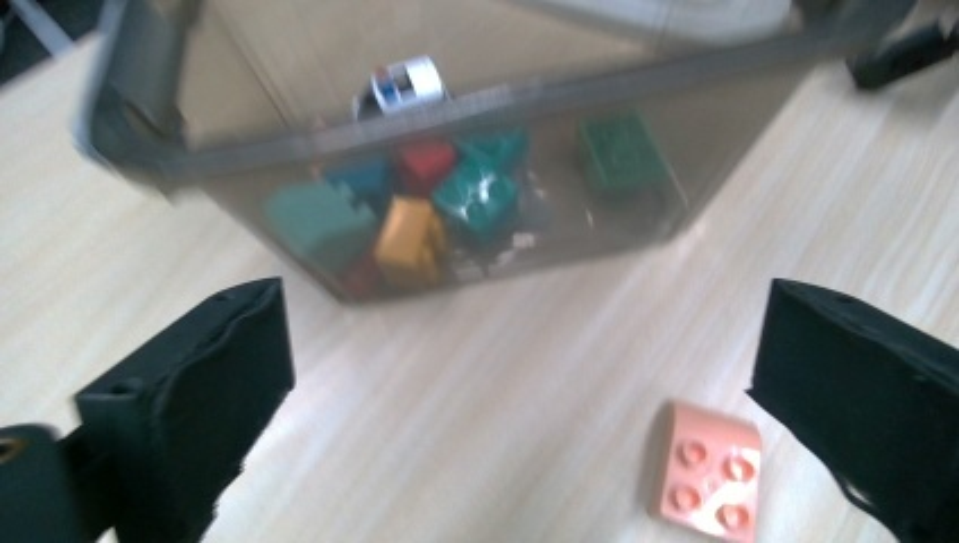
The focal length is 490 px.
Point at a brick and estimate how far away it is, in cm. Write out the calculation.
Position in the image: (709, 469)
Opposite edges: (663, 465), (759, 480)
Apparent size = √((759 − 663)² + (480 − 465)²) = 97 px
True size ≈ 3.3 cm
Depth = focal length × true size / apparent size = 490 × 3.3 / 97 = 16.7 cm
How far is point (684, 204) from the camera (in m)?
0.21
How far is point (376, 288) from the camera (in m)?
0.23
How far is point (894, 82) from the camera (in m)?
0.27
